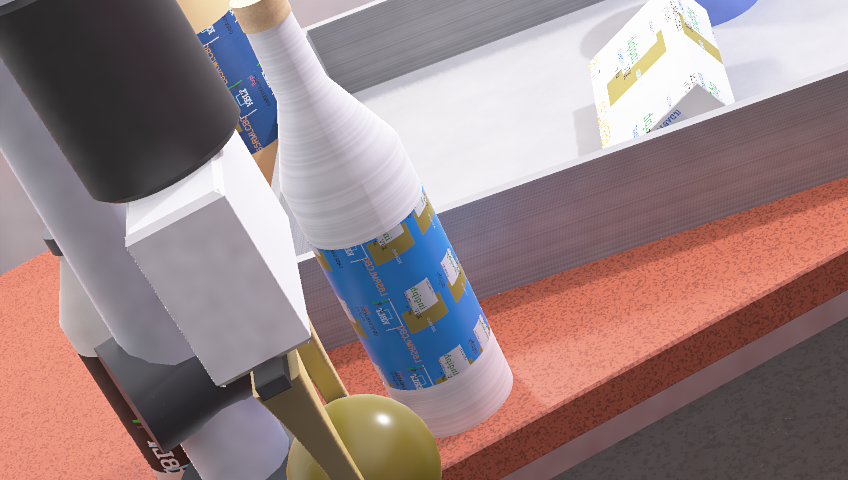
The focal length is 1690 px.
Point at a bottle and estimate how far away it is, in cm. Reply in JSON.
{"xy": [376, 235], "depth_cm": 97.6}
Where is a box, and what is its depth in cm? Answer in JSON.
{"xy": [658, 71], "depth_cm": 118.7}
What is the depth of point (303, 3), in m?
1.635
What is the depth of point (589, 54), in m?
1.396
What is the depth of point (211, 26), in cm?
135.6
